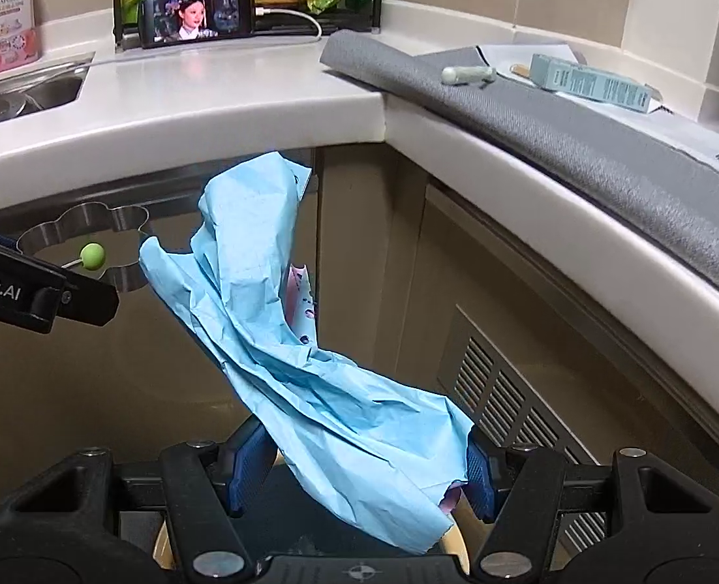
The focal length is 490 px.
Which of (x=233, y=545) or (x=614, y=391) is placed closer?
(x=233, y=545)

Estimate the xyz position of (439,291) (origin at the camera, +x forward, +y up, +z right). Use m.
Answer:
(0.391, 0.001, 0.064)

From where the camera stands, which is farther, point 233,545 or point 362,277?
point 362,277

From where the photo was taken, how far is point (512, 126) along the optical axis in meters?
0.250

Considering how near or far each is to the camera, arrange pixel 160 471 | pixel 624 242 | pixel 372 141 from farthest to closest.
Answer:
1. pixel 372 141
2. pixel 624 242
3. pixel 160 471

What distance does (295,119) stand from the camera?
0.334 metres

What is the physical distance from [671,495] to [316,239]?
37.2 centimetres

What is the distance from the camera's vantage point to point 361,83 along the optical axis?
382 mm

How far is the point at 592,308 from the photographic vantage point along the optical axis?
239mm

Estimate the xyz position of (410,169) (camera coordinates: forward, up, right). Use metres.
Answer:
(0.391, 0.100, 0.041)

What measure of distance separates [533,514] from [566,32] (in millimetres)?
641

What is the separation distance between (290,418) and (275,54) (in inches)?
19.38

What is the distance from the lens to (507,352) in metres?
0.324

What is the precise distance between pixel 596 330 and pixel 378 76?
9.43 inches

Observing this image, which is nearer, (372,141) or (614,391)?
(614,391)

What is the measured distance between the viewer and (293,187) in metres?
0.143

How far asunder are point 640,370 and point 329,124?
0.877ft

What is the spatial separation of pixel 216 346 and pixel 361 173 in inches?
11.48

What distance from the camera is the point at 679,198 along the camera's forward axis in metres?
0.196

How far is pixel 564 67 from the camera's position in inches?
15.79

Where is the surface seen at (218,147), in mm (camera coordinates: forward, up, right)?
(319, 100, -98)

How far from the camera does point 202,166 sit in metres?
0.325

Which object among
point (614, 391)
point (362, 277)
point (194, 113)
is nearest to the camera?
point (614, 391)
